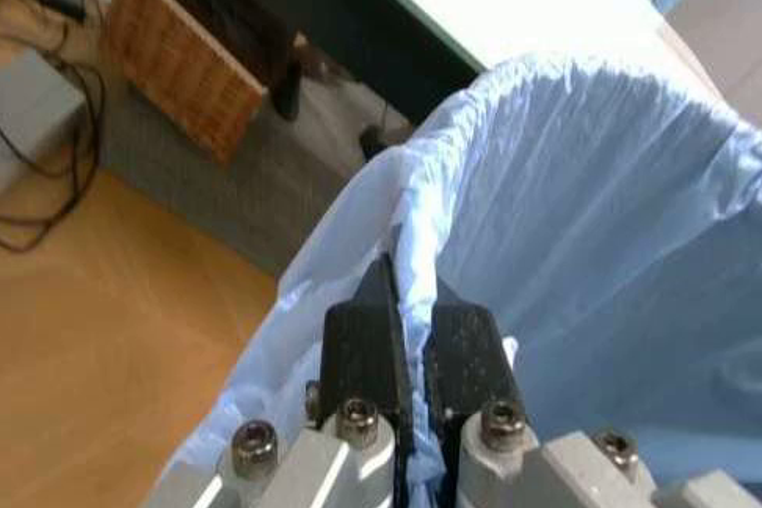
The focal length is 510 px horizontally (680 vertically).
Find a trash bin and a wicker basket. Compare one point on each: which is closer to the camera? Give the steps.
Trash bin: pixel (667, 265), depth ≈ 21.8 cm
Wicker basket: pixel (168, 54), depth ≈ 95.4 cm
Compare the depths: 21.8 < 95.4
Closer to the camera: trash bin
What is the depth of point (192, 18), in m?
0.914
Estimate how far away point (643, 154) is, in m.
0.198
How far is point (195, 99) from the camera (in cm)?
100.0
